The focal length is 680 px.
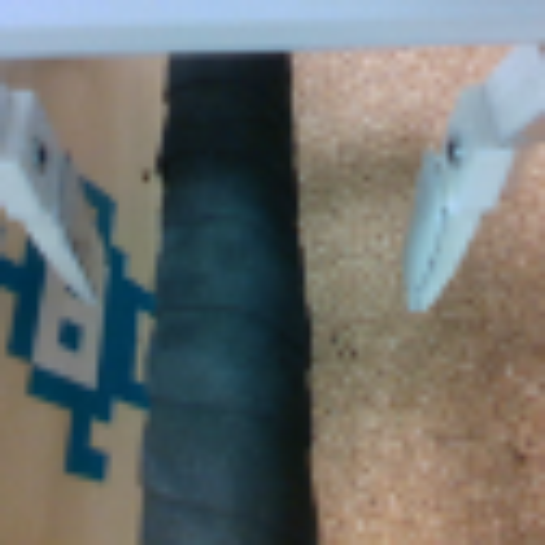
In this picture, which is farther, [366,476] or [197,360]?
[366,476]

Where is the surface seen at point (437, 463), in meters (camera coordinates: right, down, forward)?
(0.055, 0.067, 0.239)

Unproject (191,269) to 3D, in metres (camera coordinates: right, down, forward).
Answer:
(-0.015, -0.001, 0.116)

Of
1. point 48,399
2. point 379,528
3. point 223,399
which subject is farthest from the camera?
point 379,528

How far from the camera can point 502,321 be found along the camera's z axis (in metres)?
0.250

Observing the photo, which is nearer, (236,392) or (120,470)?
(236,392)

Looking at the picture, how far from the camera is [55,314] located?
0.511 feet

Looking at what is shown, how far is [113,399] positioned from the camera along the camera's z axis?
170 millimetres

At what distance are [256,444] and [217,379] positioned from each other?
1.2cm

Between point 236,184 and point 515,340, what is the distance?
159 millimetres

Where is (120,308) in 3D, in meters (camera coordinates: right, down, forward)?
(-0.041, 0.009, 0.175)

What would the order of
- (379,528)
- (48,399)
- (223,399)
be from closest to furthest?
1. (223,399)
2. (48,399)
3. (379,528)

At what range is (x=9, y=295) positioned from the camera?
0.478 ft

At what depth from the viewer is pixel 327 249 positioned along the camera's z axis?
291 mm

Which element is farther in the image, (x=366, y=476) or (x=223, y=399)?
(x=366, y=476)

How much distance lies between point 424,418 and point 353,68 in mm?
168

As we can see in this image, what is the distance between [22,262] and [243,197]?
0.059 m

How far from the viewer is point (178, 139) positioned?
12.9cm

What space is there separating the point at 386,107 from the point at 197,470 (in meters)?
0.236

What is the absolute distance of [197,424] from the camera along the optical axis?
10.5 centimetres

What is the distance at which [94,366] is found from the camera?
16.4 centimetres

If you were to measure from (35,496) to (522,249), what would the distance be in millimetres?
189

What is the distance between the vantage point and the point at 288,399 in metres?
0.109
